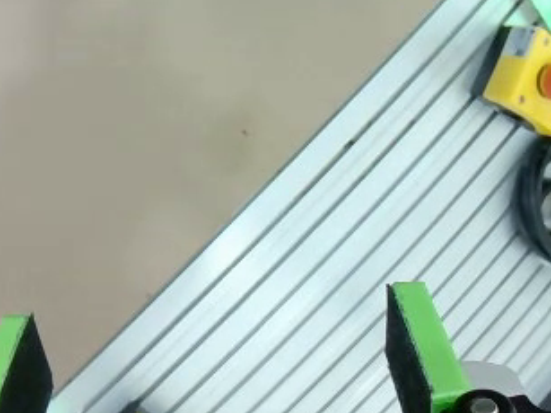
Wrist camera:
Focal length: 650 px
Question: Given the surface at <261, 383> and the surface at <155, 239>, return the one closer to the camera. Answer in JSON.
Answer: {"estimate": "surface at <155, 239>"}

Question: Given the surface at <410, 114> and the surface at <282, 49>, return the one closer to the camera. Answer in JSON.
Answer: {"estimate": "surface at <282, 49>"}

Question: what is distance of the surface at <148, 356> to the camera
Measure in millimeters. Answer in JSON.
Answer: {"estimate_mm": 532}

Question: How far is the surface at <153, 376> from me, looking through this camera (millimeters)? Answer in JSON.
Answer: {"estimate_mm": 540}

